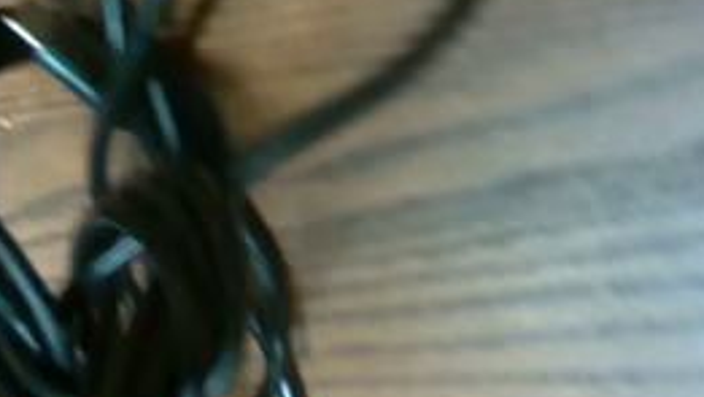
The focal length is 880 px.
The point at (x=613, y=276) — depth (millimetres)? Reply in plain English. The camera is 163 mm from the point at (x=613, y=276).
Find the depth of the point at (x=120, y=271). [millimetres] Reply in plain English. The point at (x=120, y=271) sits about 130 mm away.
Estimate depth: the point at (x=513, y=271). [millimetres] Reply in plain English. 169 mm or so.
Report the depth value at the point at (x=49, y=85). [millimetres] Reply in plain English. Estimated at 184 mm.
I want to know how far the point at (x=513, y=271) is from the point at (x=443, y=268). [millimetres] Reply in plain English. About 13 mm apart.
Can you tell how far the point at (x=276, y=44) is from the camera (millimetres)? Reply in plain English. It's about 161 mm away.
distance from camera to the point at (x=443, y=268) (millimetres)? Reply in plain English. It's about 174 mm away.
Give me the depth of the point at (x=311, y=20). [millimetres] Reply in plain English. Approximately 156 mm.
